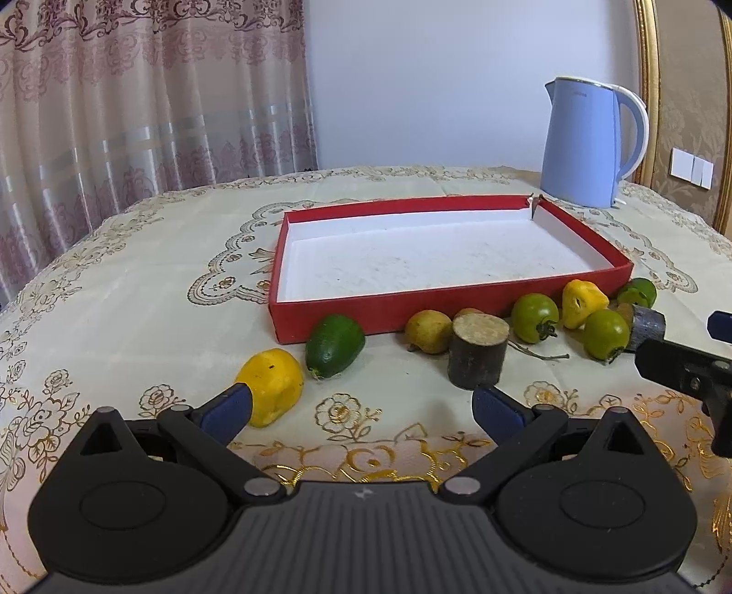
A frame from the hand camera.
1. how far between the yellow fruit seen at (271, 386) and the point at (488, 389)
0.107 m
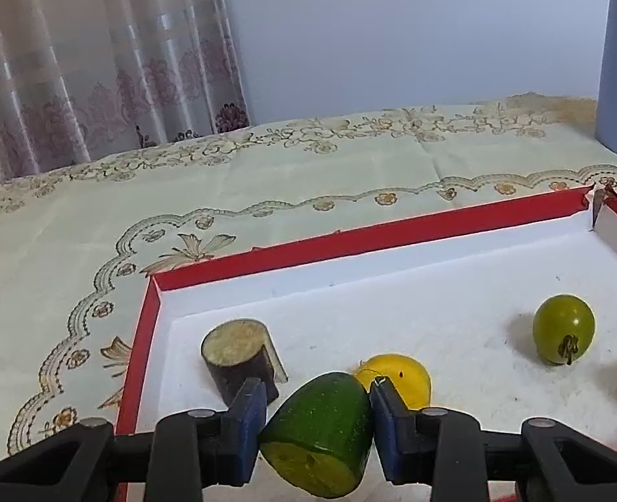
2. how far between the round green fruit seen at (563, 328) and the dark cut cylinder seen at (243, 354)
0.154 m
